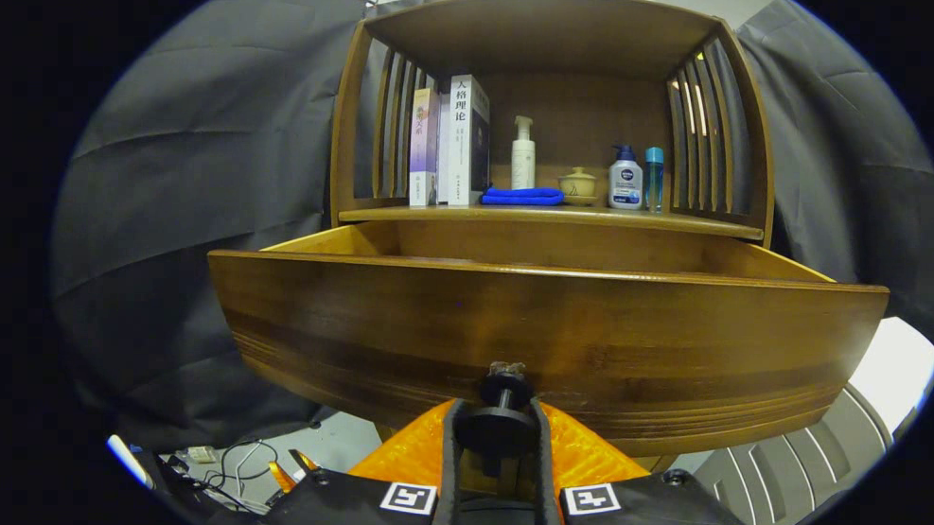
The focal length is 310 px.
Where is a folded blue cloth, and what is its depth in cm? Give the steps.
Location: (523, 197)
Edge pixels: (481, 197), (564, 197)
Apparent size = 564 − 481 = 83 px
Actual size ≈ 13.7 cm
Depth = focal length × actual size / apparent size = 310 × 13.7 / 83 = 51.2 cm
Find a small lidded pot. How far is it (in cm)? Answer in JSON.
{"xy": [576, 186], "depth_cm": 52.8}
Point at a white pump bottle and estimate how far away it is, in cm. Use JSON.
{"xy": [523, 154], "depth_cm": 51.9}
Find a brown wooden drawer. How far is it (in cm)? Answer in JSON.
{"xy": [545, 338], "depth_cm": 15.4}
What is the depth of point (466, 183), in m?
0.465
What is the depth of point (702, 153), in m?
0.408
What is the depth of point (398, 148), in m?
0.477
